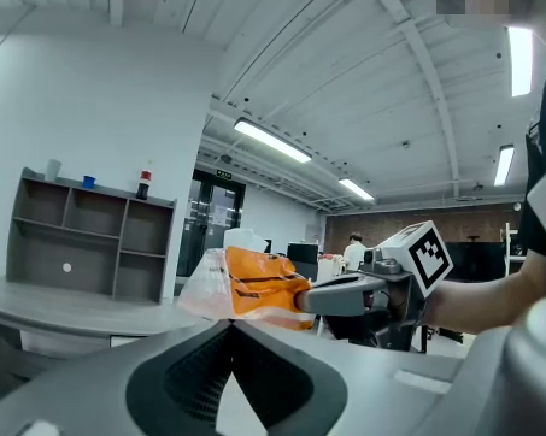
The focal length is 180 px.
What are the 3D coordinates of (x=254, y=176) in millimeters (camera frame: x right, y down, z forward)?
(-397, -962, 4154)

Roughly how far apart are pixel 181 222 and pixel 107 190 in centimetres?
47.9

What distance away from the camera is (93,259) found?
0.670 m

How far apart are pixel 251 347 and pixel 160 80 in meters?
1.592

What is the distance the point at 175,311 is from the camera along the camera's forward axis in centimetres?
78.2

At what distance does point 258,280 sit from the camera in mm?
187

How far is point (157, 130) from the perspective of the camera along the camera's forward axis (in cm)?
96.5

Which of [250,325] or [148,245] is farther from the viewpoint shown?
[148,245]

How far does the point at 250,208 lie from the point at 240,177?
2.492ft

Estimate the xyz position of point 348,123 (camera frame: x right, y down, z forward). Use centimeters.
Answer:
(107.5, -129.1, 238.8)

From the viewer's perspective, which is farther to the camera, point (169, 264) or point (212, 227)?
point (212, 227)

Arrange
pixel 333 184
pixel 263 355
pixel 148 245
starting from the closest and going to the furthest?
pixel 263 355 < pixel 148 245 < pixel 333 184

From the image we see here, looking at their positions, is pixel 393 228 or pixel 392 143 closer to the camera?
pixel 392 143

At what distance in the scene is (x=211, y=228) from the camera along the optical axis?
12.225 ft

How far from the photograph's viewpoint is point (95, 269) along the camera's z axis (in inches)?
26.46

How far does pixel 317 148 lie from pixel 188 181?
8.528 ft

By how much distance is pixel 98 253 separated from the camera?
692 millimetres

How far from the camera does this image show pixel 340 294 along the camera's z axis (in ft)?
0.637

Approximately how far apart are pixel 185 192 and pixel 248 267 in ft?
3.430

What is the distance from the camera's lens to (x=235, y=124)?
6.456 feet

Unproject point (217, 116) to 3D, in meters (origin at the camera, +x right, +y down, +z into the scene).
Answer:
(-0.664, -1.338, 2.135)

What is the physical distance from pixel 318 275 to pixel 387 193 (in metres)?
3.182

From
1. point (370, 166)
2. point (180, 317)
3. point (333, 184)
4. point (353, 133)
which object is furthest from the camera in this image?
point (333, 184)
